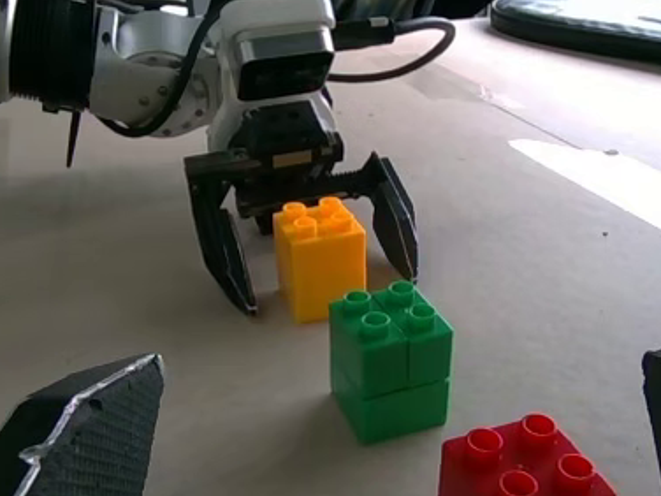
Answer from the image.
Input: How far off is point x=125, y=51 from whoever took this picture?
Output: 37.0 cm
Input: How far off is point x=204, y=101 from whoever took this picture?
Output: 39.0 cm
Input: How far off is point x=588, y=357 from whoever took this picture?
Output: 25.9 cm
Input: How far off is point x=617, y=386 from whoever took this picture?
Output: 24.5 cm
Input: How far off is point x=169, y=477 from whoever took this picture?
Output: 21.5 cm
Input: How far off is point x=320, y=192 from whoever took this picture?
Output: 33.6 cm
